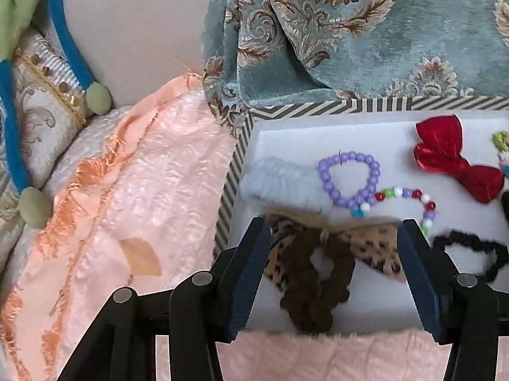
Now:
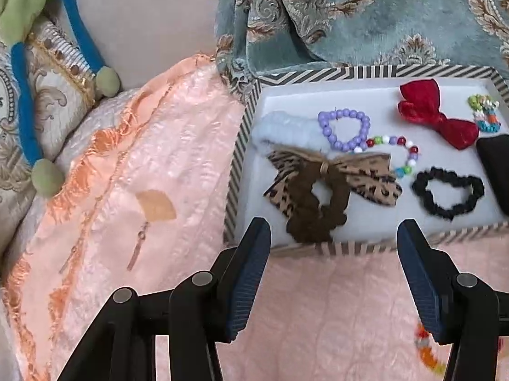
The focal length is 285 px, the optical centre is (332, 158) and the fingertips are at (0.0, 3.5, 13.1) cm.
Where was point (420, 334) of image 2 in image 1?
out of view
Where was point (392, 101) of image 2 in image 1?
[407, 140]
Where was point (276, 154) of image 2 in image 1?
[267, 216]
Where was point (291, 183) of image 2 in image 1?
[285, 251]
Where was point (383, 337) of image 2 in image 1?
out of view
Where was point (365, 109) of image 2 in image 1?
[374, 152]
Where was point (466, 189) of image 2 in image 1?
[488, 255]
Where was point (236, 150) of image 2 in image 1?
[224, 195]
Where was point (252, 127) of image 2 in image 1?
[242, 173]
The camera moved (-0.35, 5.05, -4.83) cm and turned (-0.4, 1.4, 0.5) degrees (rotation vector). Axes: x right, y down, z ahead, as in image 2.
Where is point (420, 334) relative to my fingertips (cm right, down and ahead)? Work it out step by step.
Match in image 1: out of view, so can't triangulate
Depth by eye ≈ 18.2 cm
Right of the camera ≈ 6.8 cm
Down from the camera ≈ 13.7 cm
From the fingertips = (right, down, depth) - fingertips = (6.8, 13.7, 18.2) - (0.0, 3.5, 13.1) = (6.8, 10.2, 5.1) cm
Between the fingers? no
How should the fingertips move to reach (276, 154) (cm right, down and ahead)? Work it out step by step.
Match in image 1: (267, 216)
Lens distortion: small
Corrected for the turn = (267, 216) rotated by (0.4, -1.4, -0.5) degrees = (260, 215)
Shift in y = 215 - 154 = 61 px
Pixels from centre = 215 - 158 = 57 px
Depth = (focal length * move down - pixels from centre * move ahead) / shift = (285 * 5.05 - 57 * (-4.83)) / 61 = (1439.25 - (-275.31)) / 61 = 1714.56 / 61 = 28.1 cm
Right of the camera ≈ -5.7 cm
Down from the camera ≈ -0.4 cm
From the fingertips = (right, down, depth) - fingertips = (-5.7, -0.4, 28.1) - (0.0, 3.5, 13.1) = (-5.7, -3.9, 15.0) cm
Between the fingers? no
